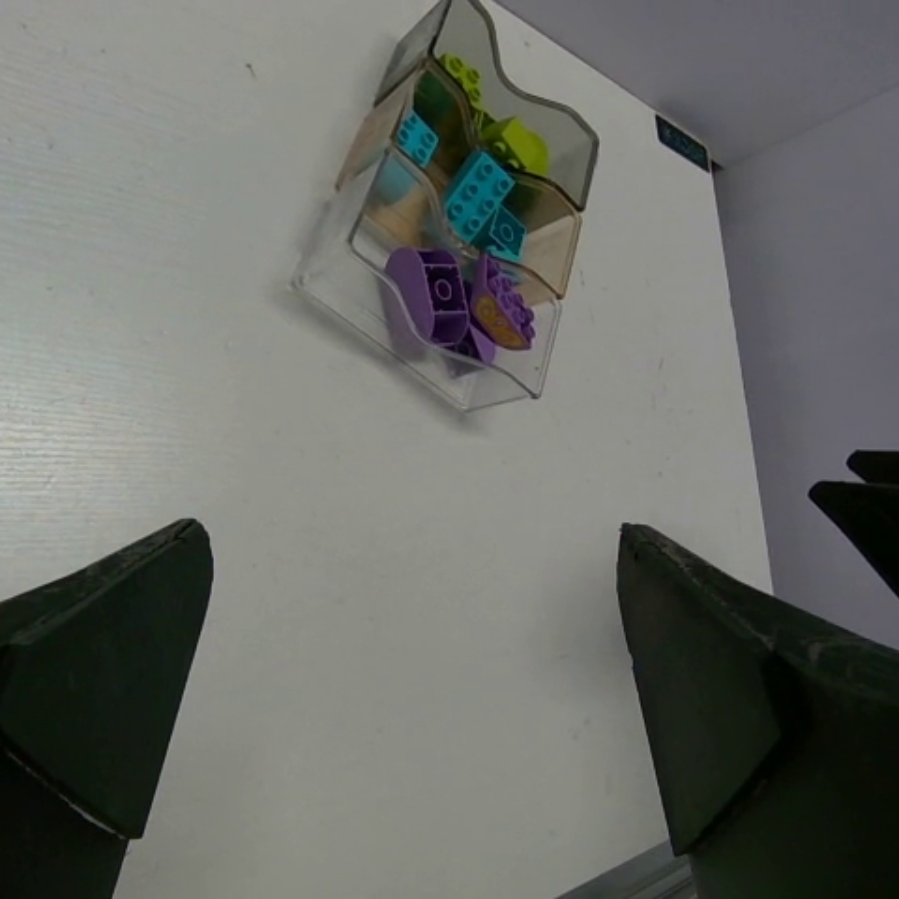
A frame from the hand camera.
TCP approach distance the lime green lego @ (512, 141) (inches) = 16.2
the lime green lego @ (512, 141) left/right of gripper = right
